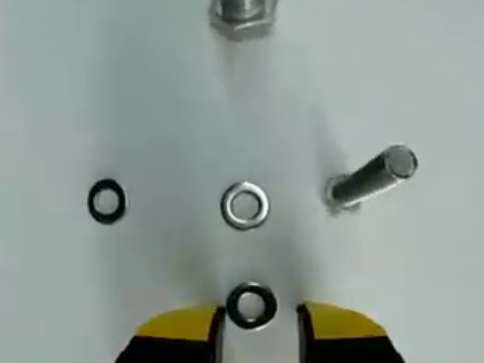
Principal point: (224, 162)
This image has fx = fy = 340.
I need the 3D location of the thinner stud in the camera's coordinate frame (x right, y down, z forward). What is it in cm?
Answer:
(3.5, 0.5, 8.7)
